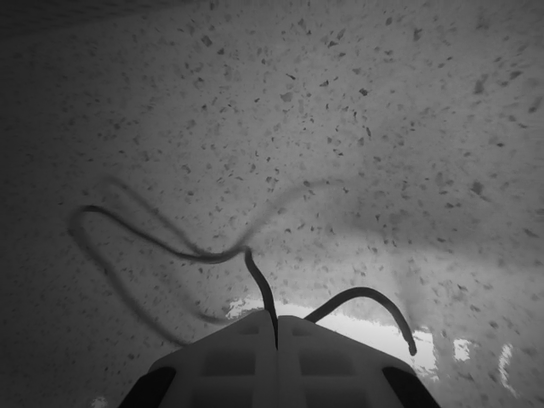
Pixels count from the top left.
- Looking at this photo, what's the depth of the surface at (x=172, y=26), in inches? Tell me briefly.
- Estimated at 5.3 in.
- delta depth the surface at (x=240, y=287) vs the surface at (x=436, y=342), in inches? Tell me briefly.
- 1.0 in farther.
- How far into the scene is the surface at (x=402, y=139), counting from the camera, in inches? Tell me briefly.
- That's 4.4 in.
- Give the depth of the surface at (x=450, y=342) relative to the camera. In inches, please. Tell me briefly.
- Estimated at 4.6 in.
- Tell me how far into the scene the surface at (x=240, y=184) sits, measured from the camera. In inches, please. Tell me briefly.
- It's roughly 5.3 in from the lens.
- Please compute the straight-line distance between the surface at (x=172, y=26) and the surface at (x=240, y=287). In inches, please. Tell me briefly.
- That's roughly 4.4 in.
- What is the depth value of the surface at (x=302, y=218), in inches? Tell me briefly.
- Looks like 5.1 in.
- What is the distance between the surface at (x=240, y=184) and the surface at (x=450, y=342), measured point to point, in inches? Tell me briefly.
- They're about 3.8 in apart.
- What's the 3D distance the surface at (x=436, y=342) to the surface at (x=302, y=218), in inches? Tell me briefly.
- Just about 2.6 in.
